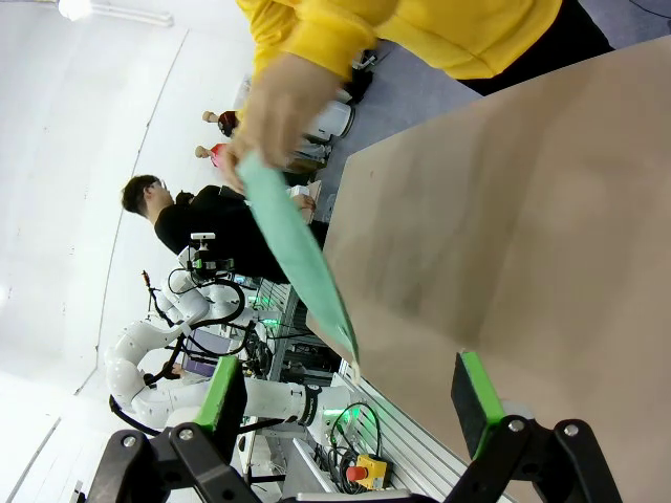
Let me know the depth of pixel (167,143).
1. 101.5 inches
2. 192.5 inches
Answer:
2
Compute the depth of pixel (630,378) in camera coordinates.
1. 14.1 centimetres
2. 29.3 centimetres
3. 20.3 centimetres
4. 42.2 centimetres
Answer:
2
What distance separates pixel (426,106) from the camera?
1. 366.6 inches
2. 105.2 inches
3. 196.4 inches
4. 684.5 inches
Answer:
2
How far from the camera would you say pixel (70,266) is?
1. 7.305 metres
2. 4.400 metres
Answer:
2
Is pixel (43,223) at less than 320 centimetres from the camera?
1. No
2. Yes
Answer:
1
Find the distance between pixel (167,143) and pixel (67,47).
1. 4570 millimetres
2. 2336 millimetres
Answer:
2
